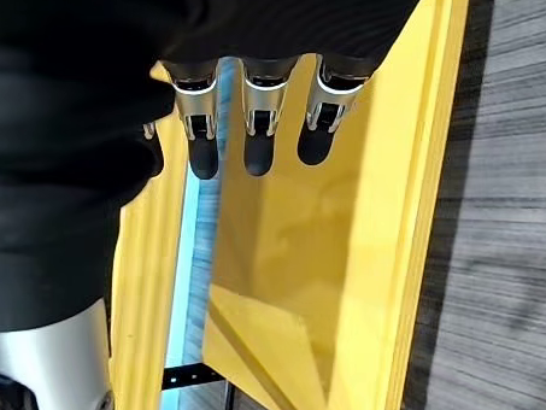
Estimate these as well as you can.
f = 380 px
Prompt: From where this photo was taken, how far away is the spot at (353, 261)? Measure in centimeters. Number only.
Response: 49.2

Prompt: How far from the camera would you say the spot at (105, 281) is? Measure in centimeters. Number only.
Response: 6.5

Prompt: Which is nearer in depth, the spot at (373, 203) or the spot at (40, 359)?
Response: spot at (40, 359)

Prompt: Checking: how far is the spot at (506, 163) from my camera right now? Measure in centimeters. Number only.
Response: 52.3

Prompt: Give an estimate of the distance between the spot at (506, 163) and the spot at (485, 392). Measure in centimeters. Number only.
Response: 30.0

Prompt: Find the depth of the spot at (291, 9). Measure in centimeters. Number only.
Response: 7.4

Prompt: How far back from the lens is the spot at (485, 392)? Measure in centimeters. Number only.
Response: 51.1

